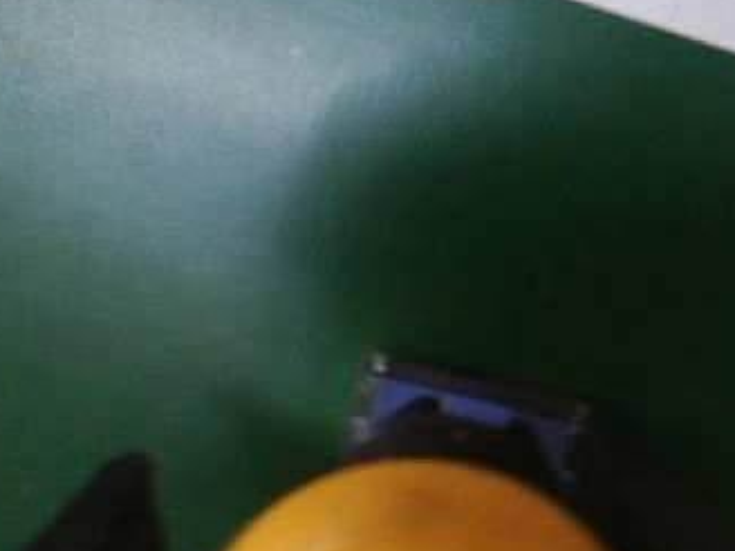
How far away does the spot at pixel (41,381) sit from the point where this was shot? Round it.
approx. 16 cm
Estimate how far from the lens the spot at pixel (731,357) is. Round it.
approx. 15 cm
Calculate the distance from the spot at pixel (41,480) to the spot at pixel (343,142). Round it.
approx. 7 cm
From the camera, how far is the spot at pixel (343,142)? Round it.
approx. 15 cm
